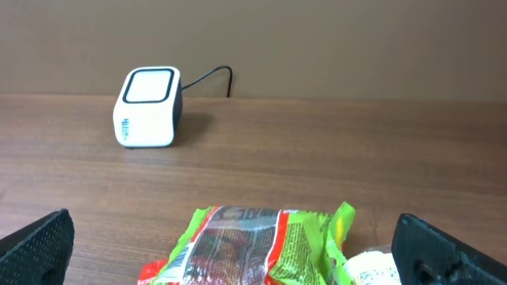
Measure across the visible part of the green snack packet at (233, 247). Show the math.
True size: about 13.9 cm
Endpoints: (174, 247), (340, 247)
Apparent size = 340 - 174 = 166 px
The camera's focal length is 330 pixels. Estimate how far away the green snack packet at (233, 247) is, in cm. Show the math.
Depth = focal length * true size / apparent size = 330 * 13.9 / 166 = 27.6 cm
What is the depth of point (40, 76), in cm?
70.7
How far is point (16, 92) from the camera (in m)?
0.738
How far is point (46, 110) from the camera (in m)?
0.642
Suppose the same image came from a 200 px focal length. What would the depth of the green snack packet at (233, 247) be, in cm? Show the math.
Depth = focal length * true size / apparent size = 200 * 13.9 / 166 = 16.7 cm
